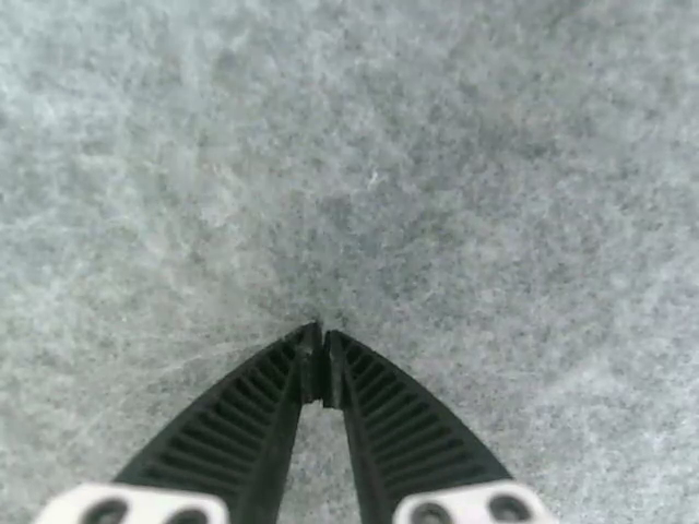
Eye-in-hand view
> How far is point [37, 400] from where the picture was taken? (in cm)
About 12.4 centimeters
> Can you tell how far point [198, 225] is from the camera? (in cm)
About 11.7 centimeters
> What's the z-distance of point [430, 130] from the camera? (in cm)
About 11.4 centimeters
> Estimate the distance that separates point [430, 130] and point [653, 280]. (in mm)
About 69 millimeters
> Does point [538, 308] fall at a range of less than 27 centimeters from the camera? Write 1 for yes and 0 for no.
1
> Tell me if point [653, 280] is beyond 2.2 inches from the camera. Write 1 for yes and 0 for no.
1
